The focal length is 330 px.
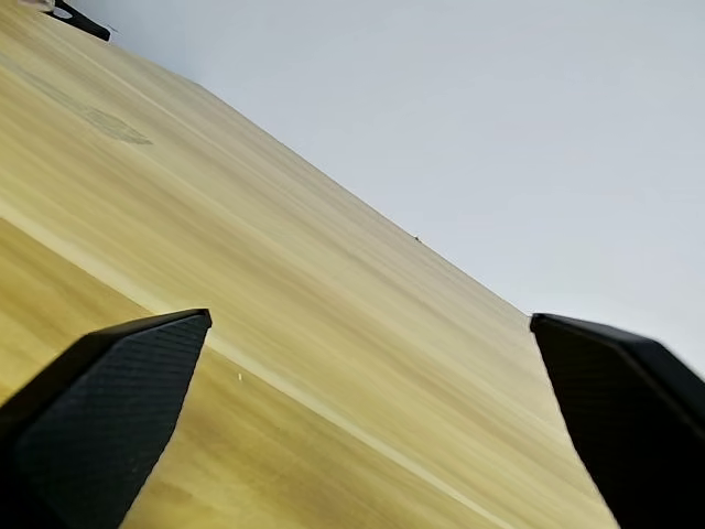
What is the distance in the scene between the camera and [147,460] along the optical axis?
0.238ft

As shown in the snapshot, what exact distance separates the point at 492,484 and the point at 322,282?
0.654 ft

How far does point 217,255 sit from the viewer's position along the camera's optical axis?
0.771 ft

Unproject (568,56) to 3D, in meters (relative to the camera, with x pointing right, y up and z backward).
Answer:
(0.361, 0.394, -0.572)

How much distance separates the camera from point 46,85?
10.94 inches

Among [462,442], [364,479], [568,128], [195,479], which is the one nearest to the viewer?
[195,479]

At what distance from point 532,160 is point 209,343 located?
672 mm

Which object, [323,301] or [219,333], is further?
[323,301]

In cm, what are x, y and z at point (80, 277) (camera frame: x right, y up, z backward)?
(-12.3, 0.4, -14.7)

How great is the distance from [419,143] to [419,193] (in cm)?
9.3

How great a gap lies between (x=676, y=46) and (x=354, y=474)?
31.78 inches

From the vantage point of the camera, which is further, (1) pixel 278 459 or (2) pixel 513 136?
(2) pixel 513 136

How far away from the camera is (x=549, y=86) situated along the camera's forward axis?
592 millimetres

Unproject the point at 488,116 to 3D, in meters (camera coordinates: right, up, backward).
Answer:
(0.239, 0.312, -0.616)

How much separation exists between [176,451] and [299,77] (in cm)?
70.1

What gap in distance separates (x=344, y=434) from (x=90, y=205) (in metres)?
0.19

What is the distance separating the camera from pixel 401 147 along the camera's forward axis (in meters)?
0.66

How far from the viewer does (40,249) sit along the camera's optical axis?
144mm

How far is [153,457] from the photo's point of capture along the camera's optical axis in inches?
2.97

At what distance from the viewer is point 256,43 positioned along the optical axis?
63.7 cm

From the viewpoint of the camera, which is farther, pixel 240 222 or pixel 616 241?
pixel 616 241

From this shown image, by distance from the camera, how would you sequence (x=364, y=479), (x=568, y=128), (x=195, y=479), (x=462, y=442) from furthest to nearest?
(x=568, y=128)
(x=462, y=442)
(x=364, y=479)
(x=195, y=479)

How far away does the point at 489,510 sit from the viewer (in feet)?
0.62
